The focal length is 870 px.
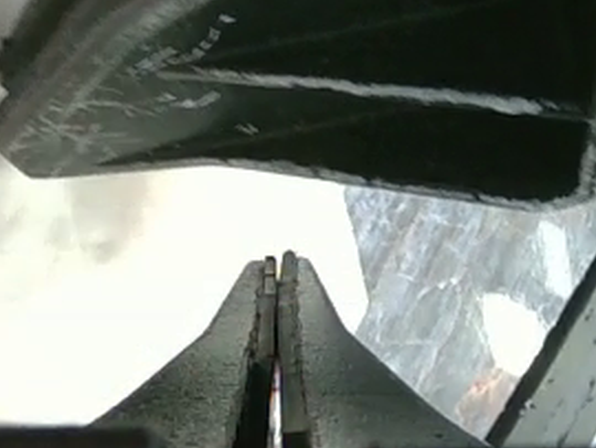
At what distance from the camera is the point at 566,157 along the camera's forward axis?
0.104 m

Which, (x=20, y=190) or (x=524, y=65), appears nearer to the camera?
(x=524, y=65)

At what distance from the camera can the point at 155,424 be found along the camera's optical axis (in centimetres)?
8.2

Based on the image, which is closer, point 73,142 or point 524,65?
point 524,65

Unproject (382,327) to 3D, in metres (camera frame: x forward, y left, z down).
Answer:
(0.255, -0.025, 0.030)

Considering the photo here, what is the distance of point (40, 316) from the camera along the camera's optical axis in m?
0.152

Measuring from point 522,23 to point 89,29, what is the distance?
4.7 centimetres

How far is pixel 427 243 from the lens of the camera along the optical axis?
25.9 centimetres

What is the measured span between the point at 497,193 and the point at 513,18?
27 mm

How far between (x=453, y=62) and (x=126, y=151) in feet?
0.161

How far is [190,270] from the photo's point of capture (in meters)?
0.179

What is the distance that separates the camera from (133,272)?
0.166 m

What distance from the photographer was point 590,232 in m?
0.376

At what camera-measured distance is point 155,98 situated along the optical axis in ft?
0.348

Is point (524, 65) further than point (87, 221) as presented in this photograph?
No

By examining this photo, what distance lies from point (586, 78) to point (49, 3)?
68mm

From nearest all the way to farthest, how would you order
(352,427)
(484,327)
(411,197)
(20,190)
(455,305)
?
(352,427), (20,190), (411,197), (455,305), (484,327)

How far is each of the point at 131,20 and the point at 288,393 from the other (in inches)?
1.68

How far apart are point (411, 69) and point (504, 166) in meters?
0.022

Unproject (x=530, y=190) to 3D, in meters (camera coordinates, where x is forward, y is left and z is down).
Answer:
(0.109, -0.029, -0.004)

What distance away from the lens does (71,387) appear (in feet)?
0.539

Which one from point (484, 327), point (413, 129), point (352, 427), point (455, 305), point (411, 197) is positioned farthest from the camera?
point (484, 327)

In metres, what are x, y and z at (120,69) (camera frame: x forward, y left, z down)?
(0.099, 0.021, -0.018)
